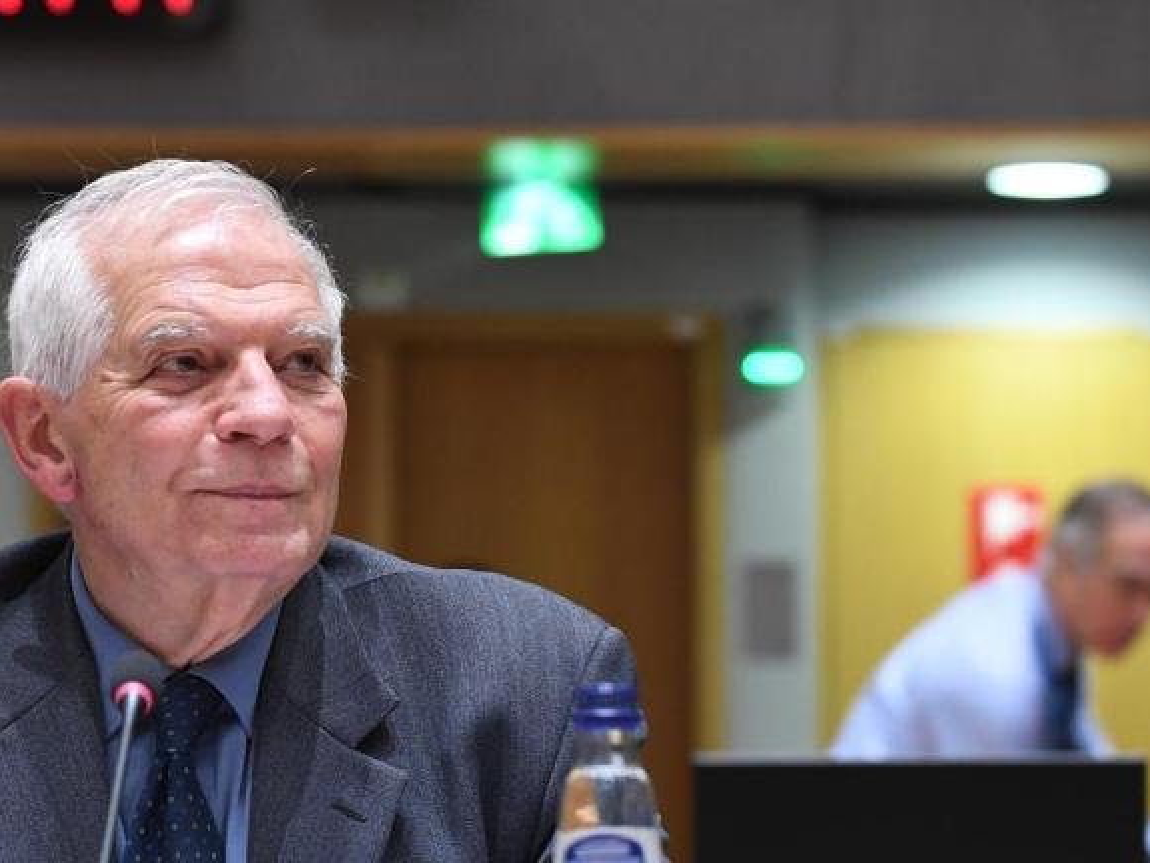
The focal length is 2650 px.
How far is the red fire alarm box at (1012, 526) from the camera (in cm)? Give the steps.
Edge pixels: (988, 484), (988, 576)
Actual span ≈ 24.1 cm
Span in the image = 576 − 484 = 92 px
Depth = focal length × actual span / span in the image = 2650 × 24.1 / 92 = 694.2 cm
